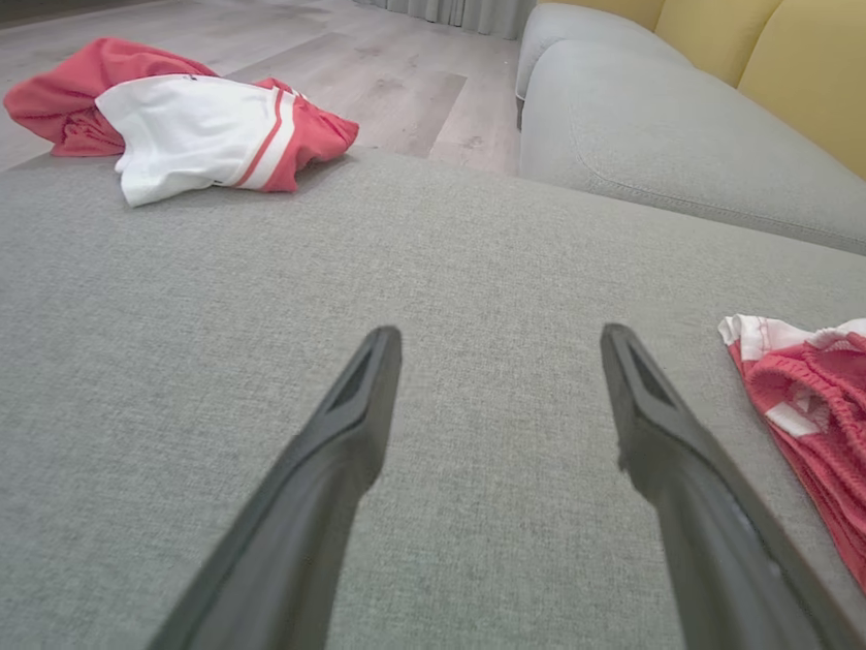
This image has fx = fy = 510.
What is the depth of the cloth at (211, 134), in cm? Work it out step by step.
Real size ~ 15.5 cm
Edge pixels: (126, 143), (349, 121)
Size in the image = sqrt((349 - 126)**2 + (143 - 121)**2) = 224 px
Depth = focal length * real size / size in the image = 510 * 15.5 / 224 = 35.3 cm
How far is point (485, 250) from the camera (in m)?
0.32
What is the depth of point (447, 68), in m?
2.36
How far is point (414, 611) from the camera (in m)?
0.16
